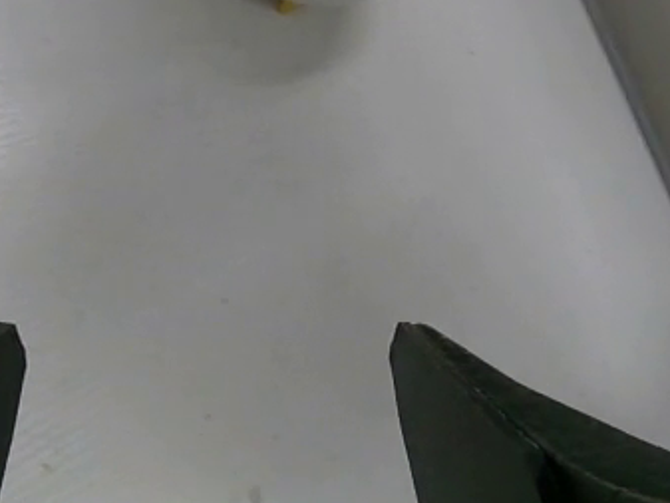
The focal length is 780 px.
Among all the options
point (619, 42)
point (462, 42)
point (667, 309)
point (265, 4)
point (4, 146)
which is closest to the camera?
point (4, 146)

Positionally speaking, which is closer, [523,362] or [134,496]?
[134,496]

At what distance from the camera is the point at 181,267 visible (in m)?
0.33

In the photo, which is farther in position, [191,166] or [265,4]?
[265,4]

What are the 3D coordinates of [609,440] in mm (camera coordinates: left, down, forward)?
(-31, 21, 92)

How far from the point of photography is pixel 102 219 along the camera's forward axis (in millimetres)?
306

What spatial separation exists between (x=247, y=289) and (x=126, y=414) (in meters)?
0.08

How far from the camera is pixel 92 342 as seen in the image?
289 mm

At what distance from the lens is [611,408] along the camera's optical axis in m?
0.52

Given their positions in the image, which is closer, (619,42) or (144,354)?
(144,354)

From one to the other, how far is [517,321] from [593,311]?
0.279 feet

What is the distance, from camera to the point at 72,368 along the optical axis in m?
0.28

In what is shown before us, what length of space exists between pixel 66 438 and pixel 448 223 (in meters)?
0.26

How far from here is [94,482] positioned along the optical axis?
27.6cm

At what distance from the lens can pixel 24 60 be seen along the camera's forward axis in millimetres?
299

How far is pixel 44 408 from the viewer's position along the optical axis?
0.888 ft

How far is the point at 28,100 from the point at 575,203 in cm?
38.6

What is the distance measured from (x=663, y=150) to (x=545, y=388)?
1.041 ft

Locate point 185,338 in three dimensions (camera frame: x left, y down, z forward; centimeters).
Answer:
(6.2, 3.6, 31.9)

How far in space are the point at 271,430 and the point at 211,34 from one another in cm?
18.8

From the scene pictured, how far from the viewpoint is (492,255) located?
476 millimetres

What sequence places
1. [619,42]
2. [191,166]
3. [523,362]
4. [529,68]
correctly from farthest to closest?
[619,42], [529,68], [523,362], [191,166]

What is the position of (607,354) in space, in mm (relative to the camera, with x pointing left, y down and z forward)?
(-176, 68, 533)
